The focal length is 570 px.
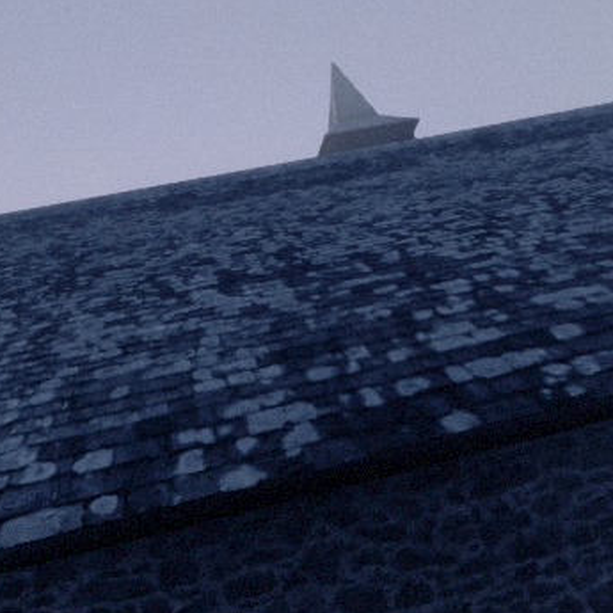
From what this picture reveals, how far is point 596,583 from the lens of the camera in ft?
16.5

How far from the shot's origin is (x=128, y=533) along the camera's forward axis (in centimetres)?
448

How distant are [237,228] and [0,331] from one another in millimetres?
4328

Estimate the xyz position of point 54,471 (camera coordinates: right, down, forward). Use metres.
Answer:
(-2.34, 1.53, 5.06)

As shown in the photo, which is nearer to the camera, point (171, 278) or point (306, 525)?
point (306, 525)

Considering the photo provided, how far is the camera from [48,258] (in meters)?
9.66

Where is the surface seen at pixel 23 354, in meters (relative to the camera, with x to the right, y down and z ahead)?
(-3.51, 0.60, 6.83)

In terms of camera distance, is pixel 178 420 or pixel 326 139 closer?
pixel 178 420

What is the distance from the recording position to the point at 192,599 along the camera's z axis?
457 cm

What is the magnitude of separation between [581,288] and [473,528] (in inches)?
138

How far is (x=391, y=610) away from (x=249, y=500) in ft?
5.06

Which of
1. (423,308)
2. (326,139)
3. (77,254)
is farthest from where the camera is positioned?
(326,139)

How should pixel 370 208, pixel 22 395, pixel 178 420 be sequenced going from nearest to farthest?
pixel 178 420
pixel 22 395
pixel 370 208

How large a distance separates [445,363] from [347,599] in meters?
2.51

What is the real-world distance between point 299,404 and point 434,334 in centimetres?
183

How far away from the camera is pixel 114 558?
4.58 m

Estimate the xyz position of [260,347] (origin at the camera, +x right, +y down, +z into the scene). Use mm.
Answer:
(-546, 480, 6517)

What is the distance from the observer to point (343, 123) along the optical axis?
26.5m

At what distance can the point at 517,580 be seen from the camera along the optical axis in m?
4.96

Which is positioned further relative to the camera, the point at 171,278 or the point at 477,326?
the point at 171,278

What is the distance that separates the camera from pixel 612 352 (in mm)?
5904

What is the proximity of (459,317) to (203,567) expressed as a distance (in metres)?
3.93

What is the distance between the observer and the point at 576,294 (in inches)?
274
